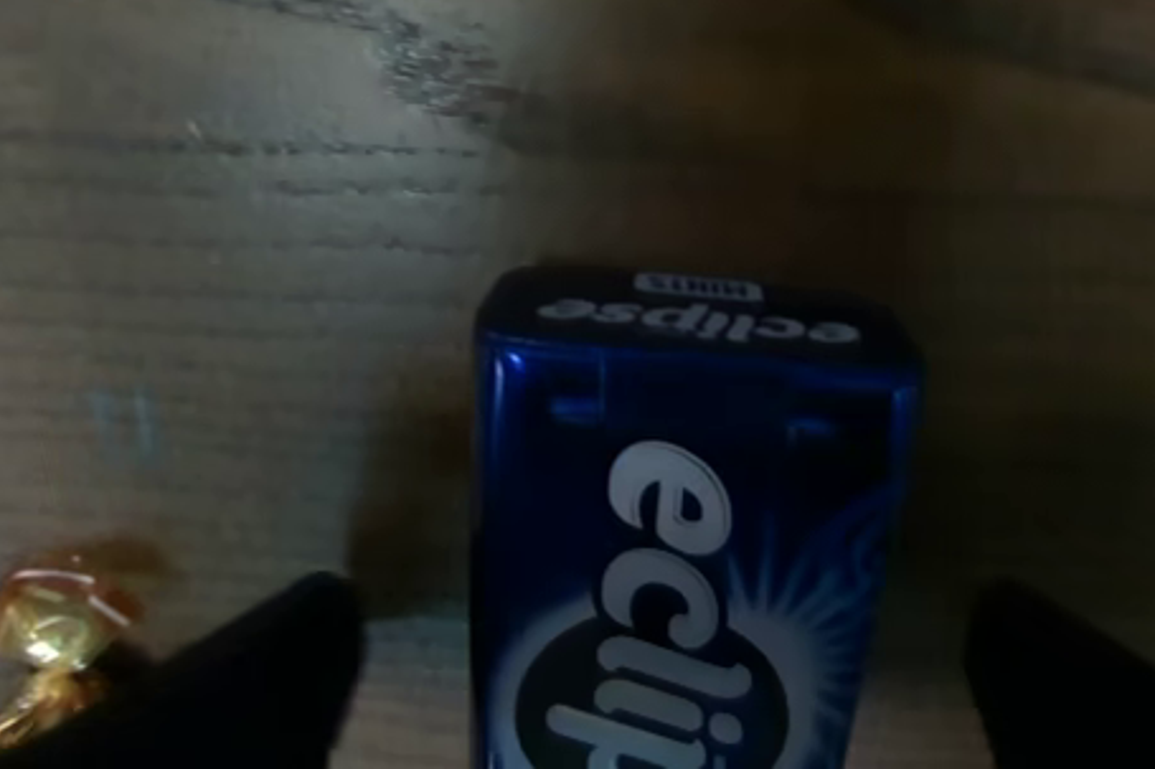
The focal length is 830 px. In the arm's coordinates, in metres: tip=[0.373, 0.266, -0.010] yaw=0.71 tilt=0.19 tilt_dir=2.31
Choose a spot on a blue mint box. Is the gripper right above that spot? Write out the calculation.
Blue mint box: pixel (689, 488)
Going straight down, the gripper lands at: (680, 565)
Offset right in the image ~ 0.000 m
Offset up in the image ~ 0.023 m
Image right, in the arm's axes = (cos(yaw), sin(yaw)) = (cos(0.71), sin(0.71)) = (0.758, 0.652)
Image up, in the arm's axes = (-sin(yaw), cos(yaw)) = (-0.652, 0.758)
Move = offset right * image right + offset up * image up = 0.000 * (0.758, 0.652) + 0.023 * (-0.652, 0.758) = (-0.015, 0.017) m
New position = tip + move = (0.373, 0.266) + (-0.015, 0.017) = (0.358, 0.283) m
Distance to move = sqrt((-0.015)**2 + 0.017**2) = 0.023 m
Lined up (within 0.02 m)? 0.023 >= 0.02, so no
